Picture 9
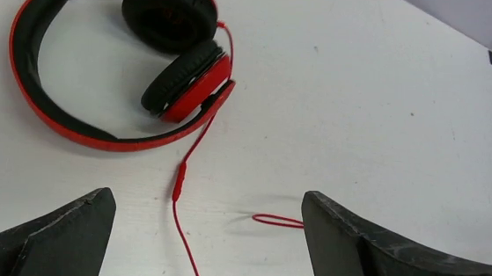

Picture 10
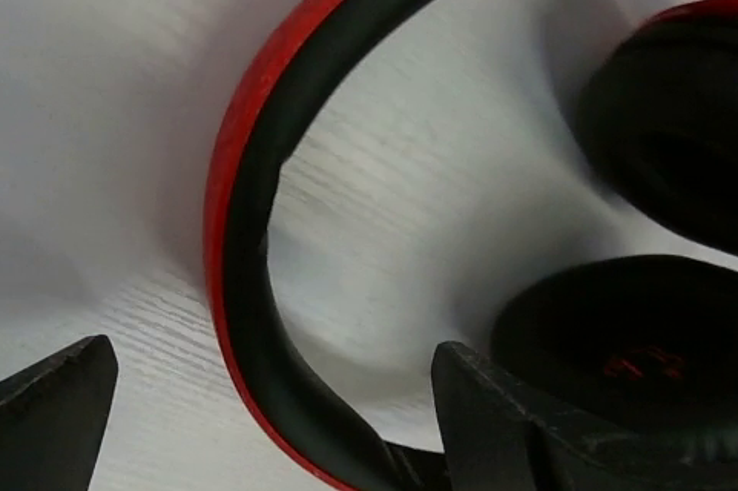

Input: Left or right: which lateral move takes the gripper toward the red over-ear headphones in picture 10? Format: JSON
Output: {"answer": "right"}
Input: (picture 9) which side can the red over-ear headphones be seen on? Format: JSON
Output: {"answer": "left"}
